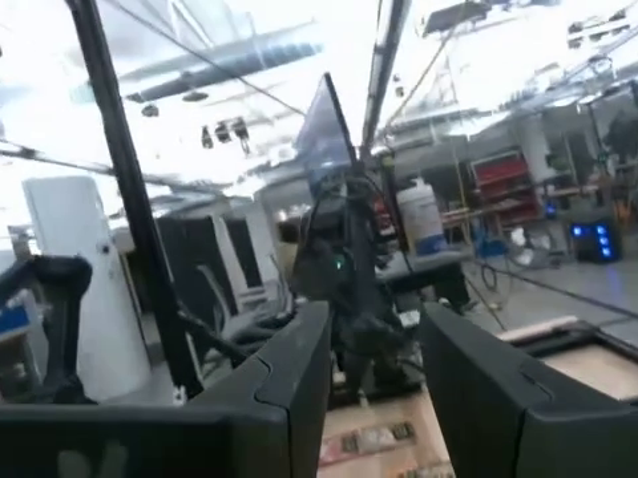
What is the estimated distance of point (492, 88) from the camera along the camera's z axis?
458.8cm

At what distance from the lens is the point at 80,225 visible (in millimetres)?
3874

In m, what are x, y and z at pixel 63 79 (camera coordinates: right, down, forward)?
(-2.150, -1.347, 3.678)

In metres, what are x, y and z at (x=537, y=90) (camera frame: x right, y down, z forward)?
(2.300, -1.557, 4.437)

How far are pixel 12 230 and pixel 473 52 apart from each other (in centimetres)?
495.0

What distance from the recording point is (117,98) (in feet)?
2.451

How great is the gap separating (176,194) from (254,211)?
83.1 cm

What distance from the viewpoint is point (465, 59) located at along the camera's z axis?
450.6cm

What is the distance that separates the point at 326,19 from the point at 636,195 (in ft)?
11.212

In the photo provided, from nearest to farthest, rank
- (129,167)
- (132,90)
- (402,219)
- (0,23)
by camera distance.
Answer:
1. (129,167)
2. (402,219)
3. (0,23)
4. (132,90)

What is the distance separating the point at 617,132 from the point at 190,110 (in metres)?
4.314

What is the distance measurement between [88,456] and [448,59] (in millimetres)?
5163

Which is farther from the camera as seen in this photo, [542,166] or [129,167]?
[542,166]

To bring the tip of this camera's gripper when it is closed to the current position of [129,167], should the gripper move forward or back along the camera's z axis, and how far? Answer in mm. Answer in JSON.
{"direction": "forward", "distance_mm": 640}

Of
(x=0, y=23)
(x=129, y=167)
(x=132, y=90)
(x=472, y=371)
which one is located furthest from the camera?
(x=132, y=90)

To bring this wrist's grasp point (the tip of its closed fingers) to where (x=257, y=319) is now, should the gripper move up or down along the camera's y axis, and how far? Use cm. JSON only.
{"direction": "down", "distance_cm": 21.9}

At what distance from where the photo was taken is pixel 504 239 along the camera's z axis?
4.750 meters

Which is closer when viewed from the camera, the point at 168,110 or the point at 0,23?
the point at 0,23

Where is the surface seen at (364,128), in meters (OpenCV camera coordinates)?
(0.486, -1.167, 4.532)

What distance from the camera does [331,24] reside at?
12.114 feet

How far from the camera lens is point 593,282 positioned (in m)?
3.705

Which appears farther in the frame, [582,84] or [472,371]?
[582,84]

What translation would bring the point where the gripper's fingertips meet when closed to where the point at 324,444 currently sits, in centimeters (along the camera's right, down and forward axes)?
(-0.5, 28.7, 53.0)

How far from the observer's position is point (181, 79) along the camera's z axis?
3.864m

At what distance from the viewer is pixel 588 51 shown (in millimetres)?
4166

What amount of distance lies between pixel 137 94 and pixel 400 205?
345.7 centimetres

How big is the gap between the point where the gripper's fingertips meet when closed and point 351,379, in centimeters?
72.8
